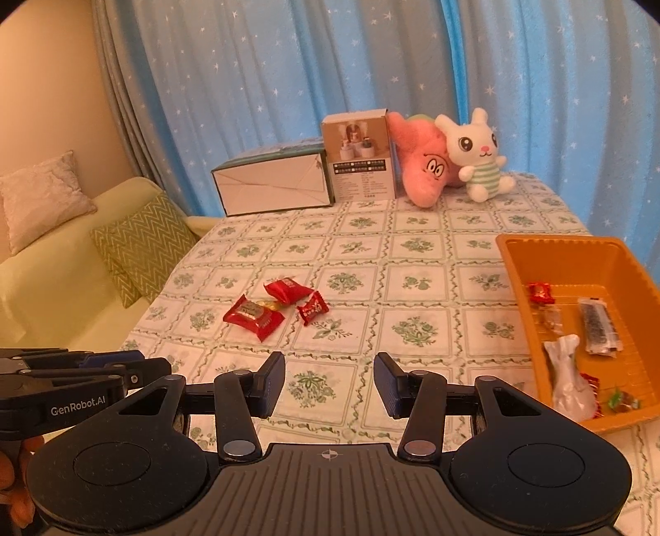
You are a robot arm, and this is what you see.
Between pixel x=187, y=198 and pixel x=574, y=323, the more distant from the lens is pixel x=187, y=198.
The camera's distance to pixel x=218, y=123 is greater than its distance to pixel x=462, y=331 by 29.0 in.
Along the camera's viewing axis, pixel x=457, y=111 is 25.6 in out.
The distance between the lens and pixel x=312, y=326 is 15.3 in.
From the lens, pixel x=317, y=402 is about 11.8 in away.
